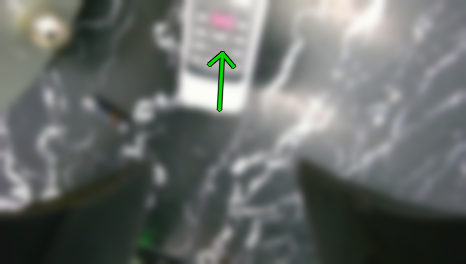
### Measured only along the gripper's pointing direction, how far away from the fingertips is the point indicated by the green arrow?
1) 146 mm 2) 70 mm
2

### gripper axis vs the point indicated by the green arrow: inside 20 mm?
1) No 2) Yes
1

